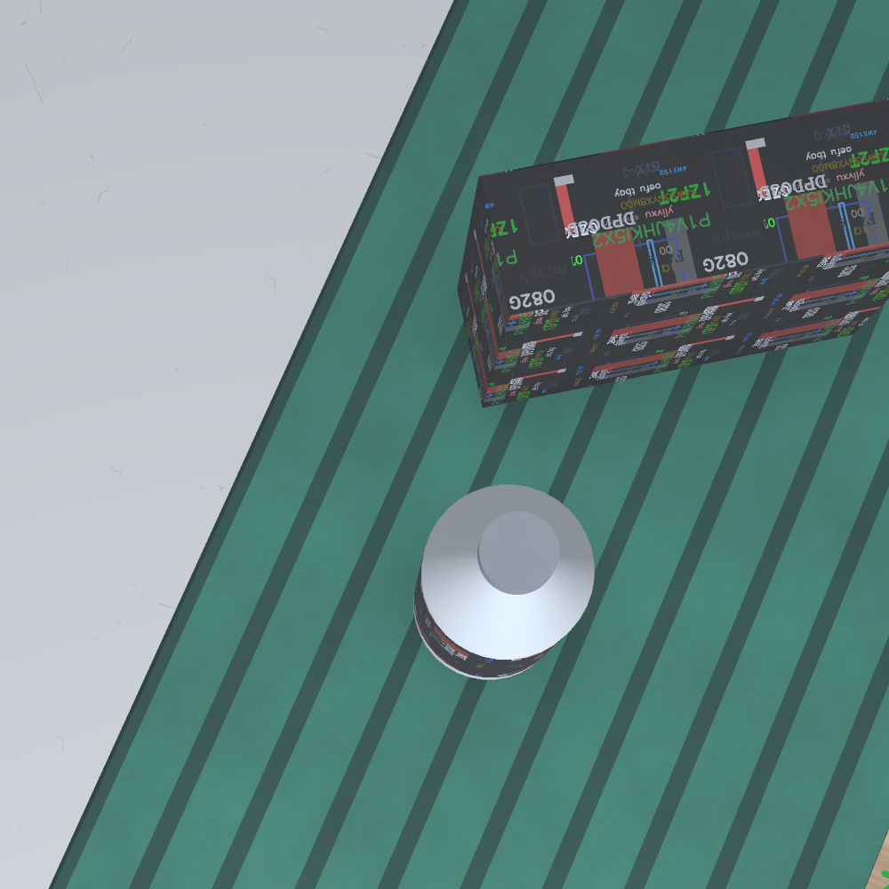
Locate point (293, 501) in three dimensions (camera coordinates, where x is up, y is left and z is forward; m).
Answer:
(-0.026, 0.069, 1.088)

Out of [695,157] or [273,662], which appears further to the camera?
[273,662]

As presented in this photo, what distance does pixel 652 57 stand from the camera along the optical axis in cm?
112.9

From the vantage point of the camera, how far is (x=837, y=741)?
3.541 ft

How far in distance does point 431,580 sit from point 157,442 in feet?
2.64

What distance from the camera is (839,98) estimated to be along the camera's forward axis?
112.9cm

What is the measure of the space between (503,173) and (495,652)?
0.616ft

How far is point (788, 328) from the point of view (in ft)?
3.47

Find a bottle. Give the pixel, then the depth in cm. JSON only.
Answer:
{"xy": [501, 580], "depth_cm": 88.2}

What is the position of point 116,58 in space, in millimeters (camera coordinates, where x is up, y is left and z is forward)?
(286, 243, 1760)

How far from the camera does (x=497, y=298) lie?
3.076 ft

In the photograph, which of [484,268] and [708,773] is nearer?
[484,268]

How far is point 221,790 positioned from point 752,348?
31.4 centimetres

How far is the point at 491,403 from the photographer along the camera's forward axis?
1090mm

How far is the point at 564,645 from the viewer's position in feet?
3.55

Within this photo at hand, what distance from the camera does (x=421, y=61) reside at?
5.803 feet

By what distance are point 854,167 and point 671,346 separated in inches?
5.79

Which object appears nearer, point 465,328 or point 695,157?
point 695,157
